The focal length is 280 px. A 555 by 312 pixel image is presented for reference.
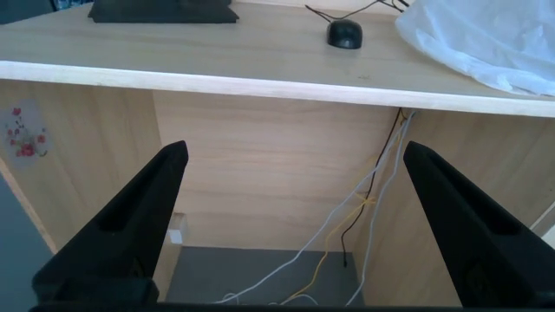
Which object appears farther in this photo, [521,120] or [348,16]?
[348,16]

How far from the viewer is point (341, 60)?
360 mm

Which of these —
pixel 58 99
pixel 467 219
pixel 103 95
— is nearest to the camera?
pixel 467 219

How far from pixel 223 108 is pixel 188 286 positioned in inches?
27.66

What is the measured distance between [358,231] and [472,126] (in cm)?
64.7

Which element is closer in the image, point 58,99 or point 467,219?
point 467,219

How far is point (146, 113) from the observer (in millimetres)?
757

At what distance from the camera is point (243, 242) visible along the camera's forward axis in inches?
47.00

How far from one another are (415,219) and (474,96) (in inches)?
22.50

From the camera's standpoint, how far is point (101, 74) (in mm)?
266

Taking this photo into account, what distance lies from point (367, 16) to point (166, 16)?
1.316 feet

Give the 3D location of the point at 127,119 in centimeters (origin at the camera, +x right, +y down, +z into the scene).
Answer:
(-33.8, -10.1, 65.5)

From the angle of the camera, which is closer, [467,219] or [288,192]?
[467,219]

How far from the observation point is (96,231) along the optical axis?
79mm

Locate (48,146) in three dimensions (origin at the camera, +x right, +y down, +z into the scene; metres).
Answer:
(-0.342, -0.026, 0.431)

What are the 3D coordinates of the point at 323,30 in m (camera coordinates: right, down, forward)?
(0.088, -0.228, 0.485)

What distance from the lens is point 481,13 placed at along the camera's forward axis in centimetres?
31.7

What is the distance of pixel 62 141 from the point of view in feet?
1.498

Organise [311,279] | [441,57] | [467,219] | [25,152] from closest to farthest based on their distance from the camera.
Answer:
[467,219]
[441,57]
[25,152]
[311,279]

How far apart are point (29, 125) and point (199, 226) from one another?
798 millimetres

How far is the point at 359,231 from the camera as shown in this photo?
1.120 meters

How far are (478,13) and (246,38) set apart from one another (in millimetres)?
290

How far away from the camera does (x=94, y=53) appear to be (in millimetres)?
304
